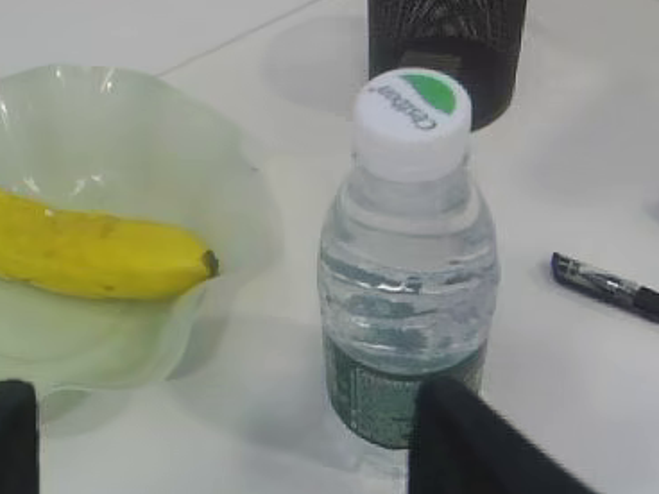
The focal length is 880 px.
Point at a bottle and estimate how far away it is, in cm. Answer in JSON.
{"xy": [407, 260], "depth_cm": 26.4}
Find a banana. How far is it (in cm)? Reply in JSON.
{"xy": [81, 255], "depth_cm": 40.5}
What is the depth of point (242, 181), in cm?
41.1
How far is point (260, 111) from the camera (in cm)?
51.2
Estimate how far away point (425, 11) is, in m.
0.43
